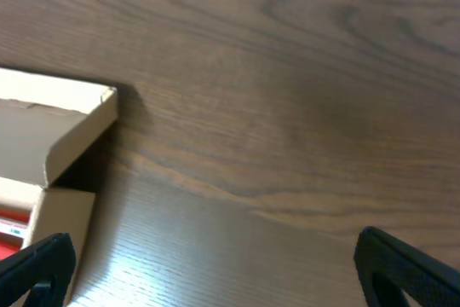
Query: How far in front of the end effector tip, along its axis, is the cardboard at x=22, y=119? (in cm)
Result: 24.1 centimetres
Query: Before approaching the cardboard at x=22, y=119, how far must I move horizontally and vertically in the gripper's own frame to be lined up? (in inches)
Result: 8.7 inches left / 1.2 inches down
